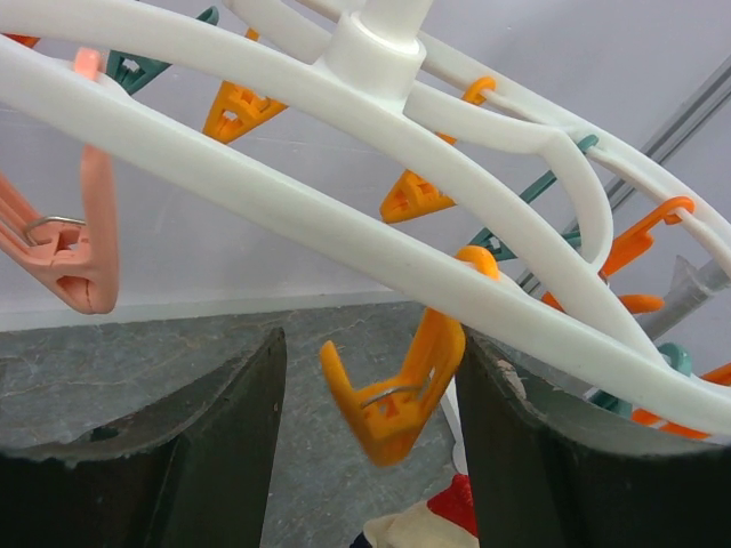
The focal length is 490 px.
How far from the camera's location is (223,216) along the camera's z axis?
0.524 m

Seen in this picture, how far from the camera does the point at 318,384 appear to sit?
592mm

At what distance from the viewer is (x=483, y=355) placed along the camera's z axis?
114 mm

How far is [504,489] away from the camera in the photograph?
9.2cm

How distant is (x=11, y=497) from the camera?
1.64 inches

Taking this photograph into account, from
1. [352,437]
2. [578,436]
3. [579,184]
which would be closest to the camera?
[578,436]

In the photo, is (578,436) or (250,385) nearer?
(578,436)

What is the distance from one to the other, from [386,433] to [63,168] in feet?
1.349

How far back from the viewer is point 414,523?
180mm

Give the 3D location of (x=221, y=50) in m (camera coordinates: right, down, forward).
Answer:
(-0.032, -0.049, 0.109)

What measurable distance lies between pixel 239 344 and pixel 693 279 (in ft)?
1.510

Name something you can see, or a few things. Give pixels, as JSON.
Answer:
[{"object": "hanger", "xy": [260, 188]}]

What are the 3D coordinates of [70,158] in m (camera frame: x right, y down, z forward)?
(-0.246, -0.097, 0.414)

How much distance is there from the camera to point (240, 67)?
11.2 centimetres

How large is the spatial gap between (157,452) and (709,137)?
78.0cm

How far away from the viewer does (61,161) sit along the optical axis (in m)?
0.413

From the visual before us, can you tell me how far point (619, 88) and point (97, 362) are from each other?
0.661 m

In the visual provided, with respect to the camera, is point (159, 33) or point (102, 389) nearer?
point (159, 33)
